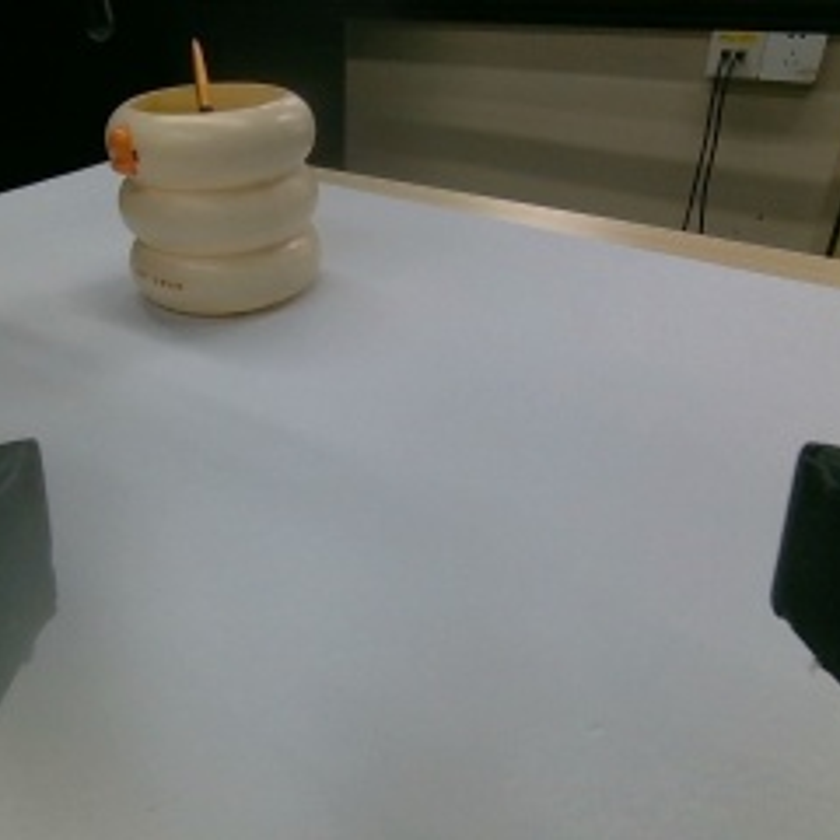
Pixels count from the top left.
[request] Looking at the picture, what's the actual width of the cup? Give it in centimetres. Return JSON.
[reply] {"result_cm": 9.6}
